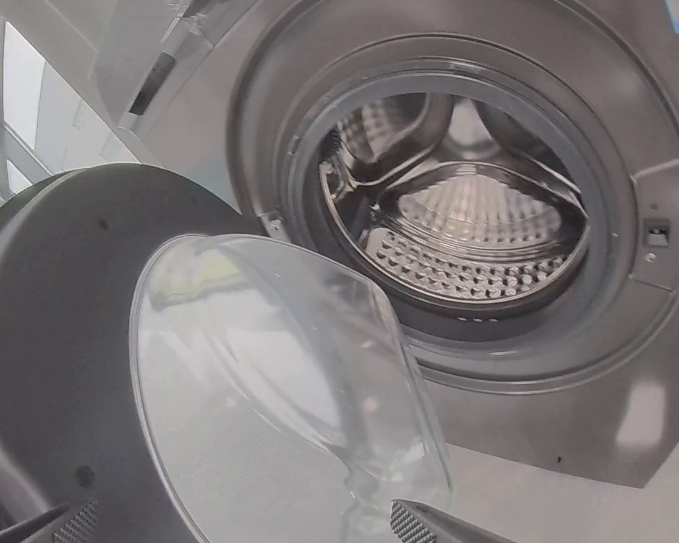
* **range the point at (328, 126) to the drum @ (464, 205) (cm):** 39
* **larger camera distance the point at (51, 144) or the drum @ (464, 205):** point at (51, 144)
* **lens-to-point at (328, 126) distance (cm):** 27
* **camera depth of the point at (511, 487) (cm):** 47
